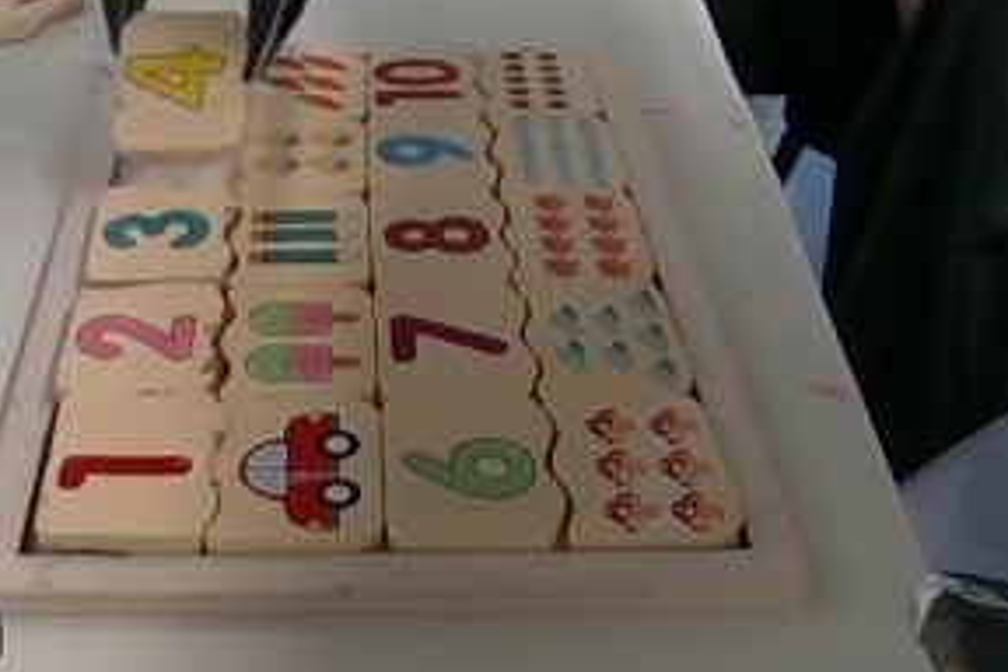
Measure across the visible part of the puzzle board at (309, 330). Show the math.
Real size ≈ 13.5 cm
Endpoints: (26, 330), (719, 330)
Size in the image = 719 - 26 = 693 px
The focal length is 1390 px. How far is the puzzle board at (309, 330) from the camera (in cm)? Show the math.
Depth = focal length · real size / size in the image = 1390 · 13.5 / 693 = 27.1 cm
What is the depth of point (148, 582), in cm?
21.7
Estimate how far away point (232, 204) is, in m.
0.300
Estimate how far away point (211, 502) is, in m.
0.229
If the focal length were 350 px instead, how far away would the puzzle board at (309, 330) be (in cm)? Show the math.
Depth = focal length · real size / size in the image = 350 · 13.5 / 693 = 6.8 cm
